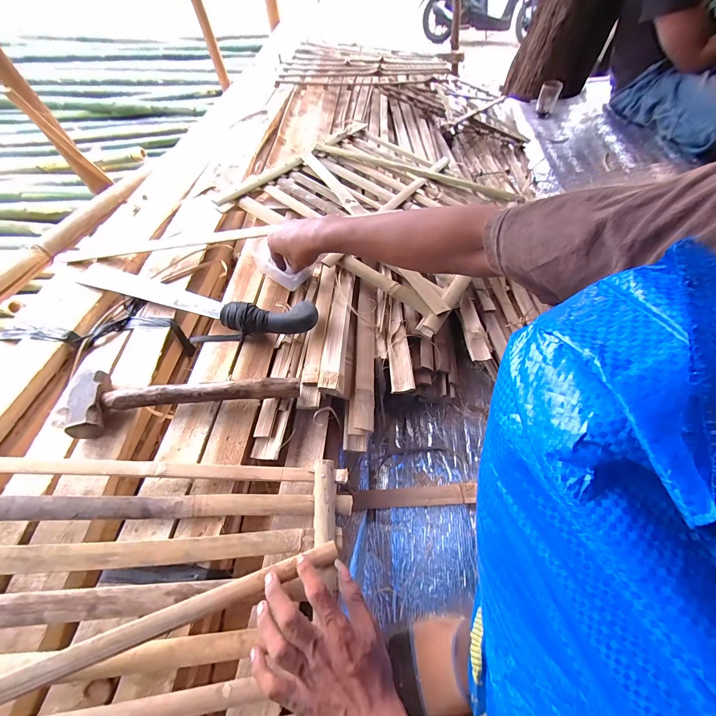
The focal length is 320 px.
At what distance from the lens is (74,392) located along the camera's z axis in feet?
1.243

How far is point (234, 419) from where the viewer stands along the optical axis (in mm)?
429

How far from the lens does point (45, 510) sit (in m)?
0.321

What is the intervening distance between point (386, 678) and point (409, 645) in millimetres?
134

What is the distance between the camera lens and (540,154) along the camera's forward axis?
101.9cm

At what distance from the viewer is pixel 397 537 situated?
47.9 cm

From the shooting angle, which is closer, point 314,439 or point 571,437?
point 571,437

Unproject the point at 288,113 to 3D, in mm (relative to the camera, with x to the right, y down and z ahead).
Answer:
(-209, -732, 951)

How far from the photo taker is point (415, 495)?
0.502 m

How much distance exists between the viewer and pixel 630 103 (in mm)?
1084

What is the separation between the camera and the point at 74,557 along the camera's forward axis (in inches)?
12.13

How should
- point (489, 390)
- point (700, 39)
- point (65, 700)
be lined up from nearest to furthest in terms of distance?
1. point (65, 700)
2. point (489, 390)
3. point (700, 39)

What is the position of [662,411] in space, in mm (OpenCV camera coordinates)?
(117, 20, 121)

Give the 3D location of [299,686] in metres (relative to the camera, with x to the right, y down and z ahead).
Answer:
(-0.052, 0.295, 0.285)

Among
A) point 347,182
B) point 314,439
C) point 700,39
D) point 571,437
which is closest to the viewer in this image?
point 571,437

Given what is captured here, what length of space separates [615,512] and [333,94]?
117.8 centimetres

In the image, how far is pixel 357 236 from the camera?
0.403 metres

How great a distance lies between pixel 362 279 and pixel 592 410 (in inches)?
18.87

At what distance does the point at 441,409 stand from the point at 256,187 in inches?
22.28

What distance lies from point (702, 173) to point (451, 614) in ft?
1.717

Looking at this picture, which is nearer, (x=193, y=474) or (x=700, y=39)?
(x=193, y=474)

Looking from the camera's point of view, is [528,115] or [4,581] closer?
[4,581]

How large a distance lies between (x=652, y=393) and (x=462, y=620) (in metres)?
0.442
